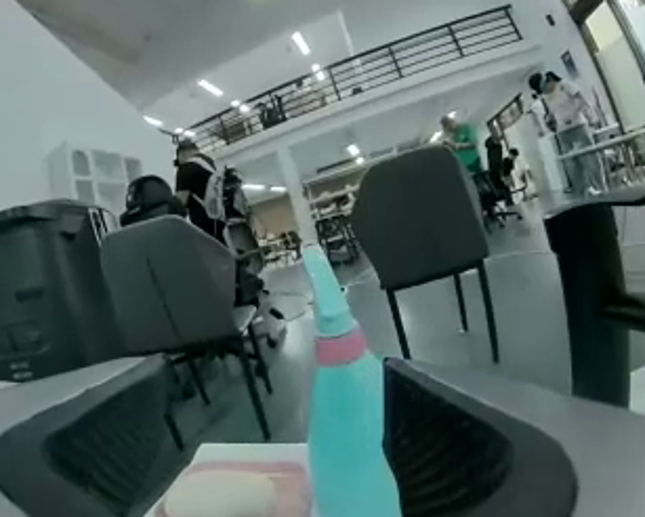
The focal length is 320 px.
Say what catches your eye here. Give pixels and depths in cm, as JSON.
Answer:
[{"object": "bottle", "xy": [347, 444], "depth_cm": 18.4}]

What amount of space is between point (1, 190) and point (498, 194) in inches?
205.64

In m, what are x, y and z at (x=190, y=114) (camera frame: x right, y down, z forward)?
(-3.157, -3.459, 6.700)

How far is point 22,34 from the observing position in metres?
1.60

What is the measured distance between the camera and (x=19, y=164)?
65.13 inches

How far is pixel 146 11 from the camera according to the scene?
4.55 meters

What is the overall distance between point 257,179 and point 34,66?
5.13 metres

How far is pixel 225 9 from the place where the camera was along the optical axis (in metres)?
5.11

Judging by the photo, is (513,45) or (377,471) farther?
(513,45)

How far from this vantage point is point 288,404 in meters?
1.25

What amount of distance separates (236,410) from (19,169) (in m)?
2.29

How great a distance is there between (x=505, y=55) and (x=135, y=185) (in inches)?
244.88

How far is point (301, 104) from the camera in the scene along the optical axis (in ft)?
20.06

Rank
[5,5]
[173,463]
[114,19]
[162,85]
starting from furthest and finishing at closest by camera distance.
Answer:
[162,85] → [114,19] → [5,5] → [173,463]

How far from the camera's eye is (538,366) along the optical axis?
102.0cm

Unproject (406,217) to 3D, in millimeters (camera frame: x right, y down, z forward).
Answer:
(264, -124, 991)

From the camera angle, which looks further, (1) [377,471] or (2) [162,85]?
(2) [162,85]

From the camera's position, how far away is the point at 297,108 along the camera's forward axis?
6.15 metres
